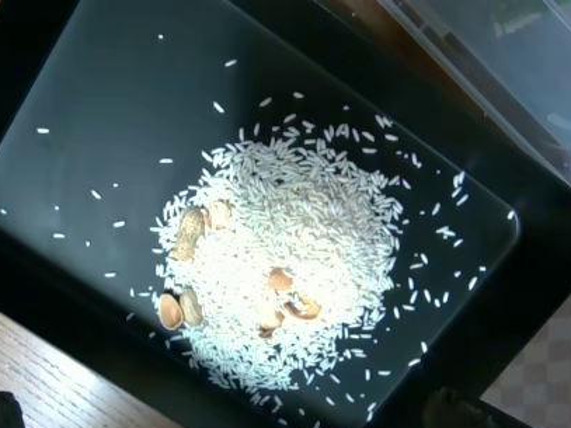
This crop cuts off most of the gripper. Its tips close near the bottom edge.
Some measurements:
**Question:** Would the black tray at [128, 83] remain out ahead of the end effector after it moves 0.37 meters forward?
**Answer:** No

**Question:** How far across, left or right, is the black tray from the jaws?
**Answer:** Left: 0.045 meters

